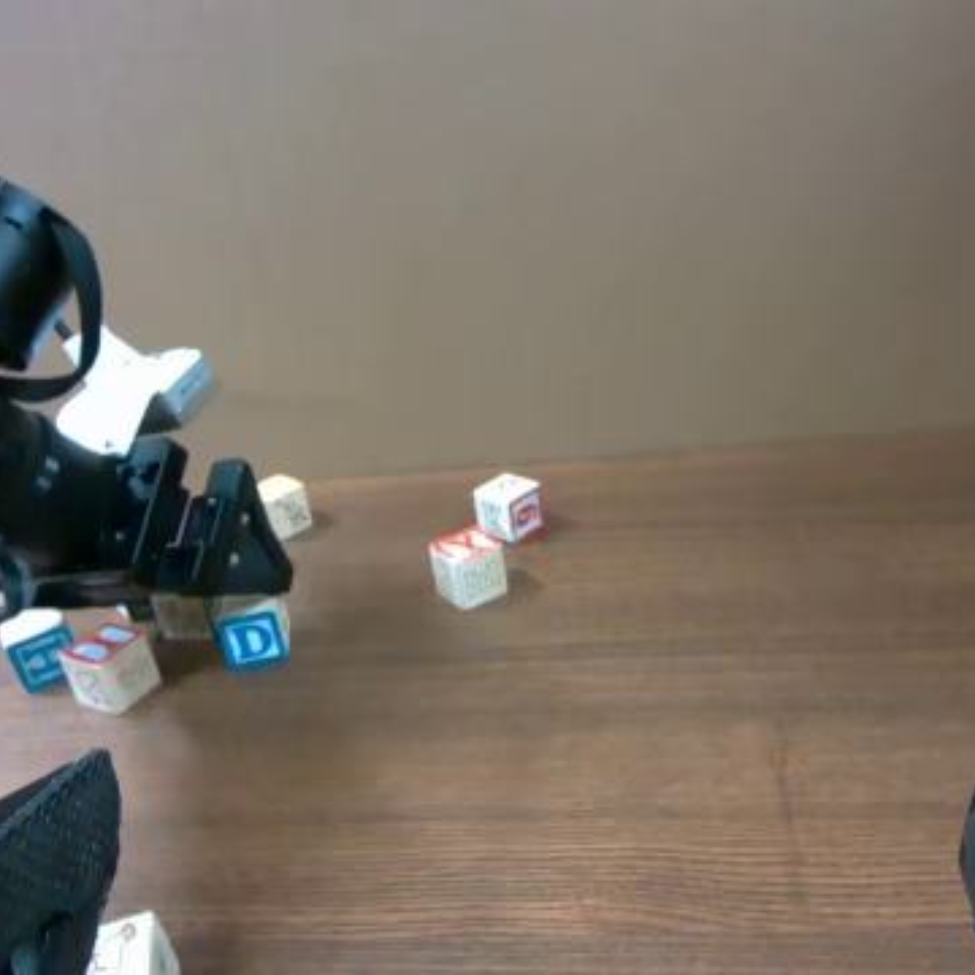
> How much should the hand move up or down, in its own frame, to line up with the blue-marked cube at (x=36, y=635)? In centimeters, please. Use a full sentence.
The up/down offset of the blue-marked cube at (x=36, y=635) from the tool axis, in the tool frame, is 18.0 cm down.
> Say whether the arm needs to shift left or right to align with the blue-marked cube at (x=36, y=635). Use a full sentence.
Relative to the end effector, the blue-marked cube at (x=36, y=635) falls on the left.
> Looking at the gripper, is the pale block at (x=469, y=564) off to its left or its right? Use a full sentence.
The side of the gripper that the pale block at (x=469, y=564) is on is the left.
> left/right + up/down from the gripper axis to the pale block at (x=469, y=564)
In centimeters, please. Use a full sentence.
In the gripper frame, pointing the fingers straight at the pale block at (x=469, y=564) calls for a shift of 4.0 cm left and 16.0 cm down.
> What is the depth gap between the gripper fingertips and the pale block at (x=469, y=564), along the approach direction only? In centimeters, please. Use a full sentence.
The gripper's remaining advance to be level with the pale block at (x=469, y=564) is 33.3 cm.
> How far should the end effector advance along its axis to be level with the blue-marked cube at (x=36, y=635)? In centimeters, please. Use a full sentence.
Measured along the approach axis, the fingertips are short of the blue-marked cube at (x=36, y=635) by 29.5 cm.
